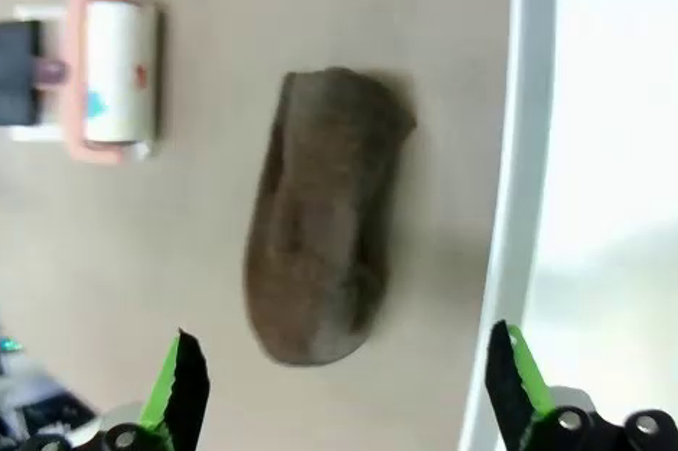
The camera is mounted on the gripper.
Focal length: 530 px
<question>What's the grasp width for the cloth at pixel (316, 242)? No need to be exact.</question>
<answer>8 centimeters</answer>
<question>Hey, which is nearer the camera, the cloth at pixel (316, 242) or the metal tray?</question>
<answer>the metal tray</answer>
<question>Actual length of the cloth at pixel (316, 242), please. No need to be exact.</question>
<answer>16 centimeters</answer>
